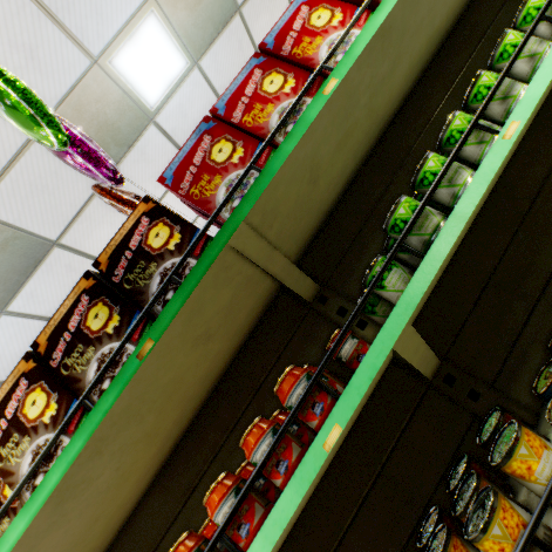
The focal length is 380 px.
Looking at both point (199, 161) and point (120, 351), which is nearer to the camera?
point (120, 351)

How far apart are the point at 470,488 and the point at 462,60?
189 cm

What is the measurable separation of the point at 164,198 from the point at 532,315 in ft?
15.8

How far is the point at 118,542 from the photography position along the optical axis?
1.72m

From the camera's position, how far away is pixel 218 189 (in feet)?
4.42

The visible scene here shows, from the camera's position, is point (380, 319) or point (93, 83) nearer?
point (380, 319)

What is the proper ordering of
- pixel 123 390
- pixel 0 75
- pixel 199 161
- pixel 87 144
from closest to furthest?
pixel 123 390, pixel 199 161, pixel 0 75, pixel 87 144

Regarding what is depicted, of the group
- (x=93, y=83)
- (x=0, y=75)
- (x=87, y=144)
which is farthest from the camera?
(x=93, y=83)

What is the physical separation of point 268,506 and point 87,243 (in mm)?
4397

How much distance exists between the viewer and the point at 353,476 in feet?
4.89

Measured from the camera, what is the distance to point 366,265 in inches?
65.6

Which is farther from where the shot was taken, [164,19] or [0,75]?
[164,19]

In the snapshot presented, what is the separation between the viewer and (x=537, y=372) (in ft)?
4.49

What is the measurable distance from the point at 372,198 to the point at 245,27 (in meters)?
4.27

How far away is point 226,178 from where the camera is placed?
1.35 metres

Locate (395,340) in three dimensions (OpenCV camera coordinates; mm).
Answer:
(317, 167, 972)

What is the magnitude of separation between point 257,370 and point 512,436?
39.9 inches

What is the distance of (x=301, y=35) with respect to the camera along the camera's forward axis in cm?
141

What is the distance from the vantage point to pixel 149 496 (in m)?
1.72

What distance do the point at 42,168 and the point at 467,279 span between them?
3999mm

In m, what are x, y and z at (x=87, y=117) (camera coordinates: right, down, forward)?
(-1.88, -1.61, 3.90)

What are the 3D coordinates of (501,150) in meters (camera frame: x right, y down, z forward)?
(0.66, -0.37, 1.01)

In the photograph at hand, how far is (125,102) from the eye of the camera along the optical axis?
4.11 meters
